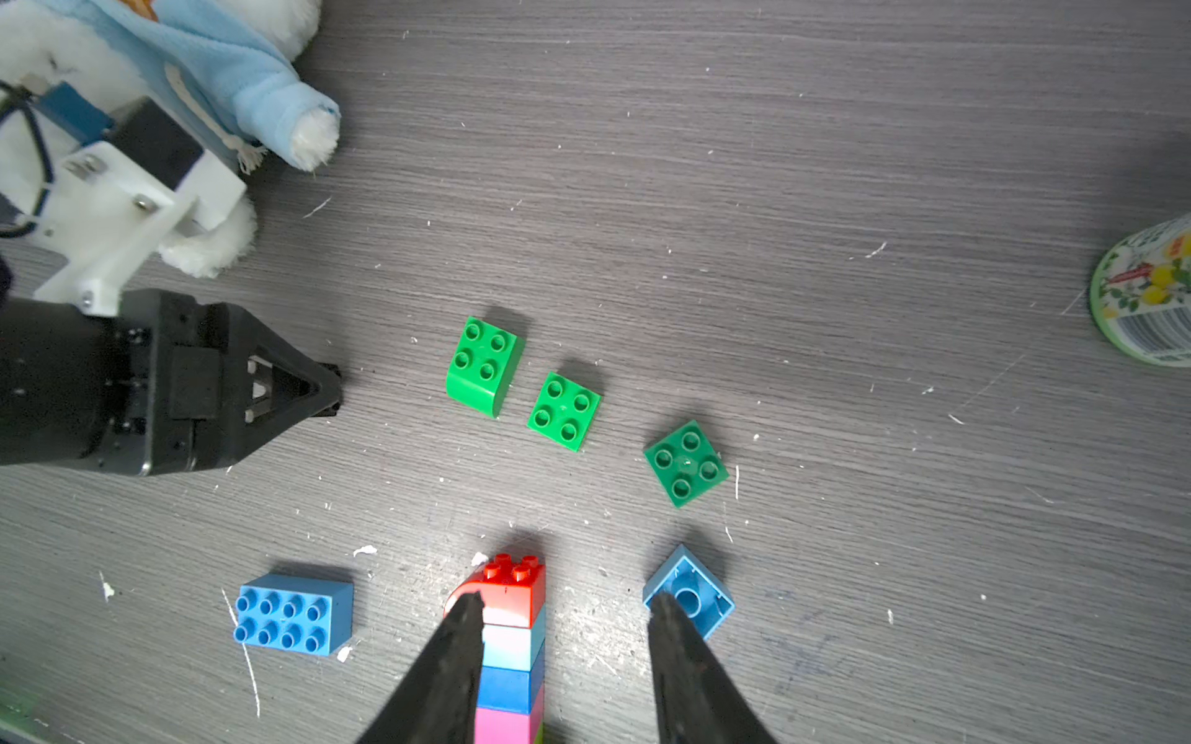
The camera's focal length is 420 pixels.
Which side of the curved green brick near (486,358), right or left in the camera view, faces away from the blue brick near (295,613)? Right.
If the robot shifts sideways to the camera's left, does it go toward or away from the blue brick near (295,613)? Toward.
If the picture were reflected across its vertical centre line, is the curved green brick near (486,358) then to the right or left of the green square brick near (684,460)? Right.
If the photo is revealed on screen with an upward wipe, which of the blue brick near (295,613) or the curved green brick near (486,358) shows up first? The blue brick.
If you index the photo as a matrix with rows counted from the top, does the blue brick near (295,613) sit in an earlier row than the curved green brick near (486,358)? No.
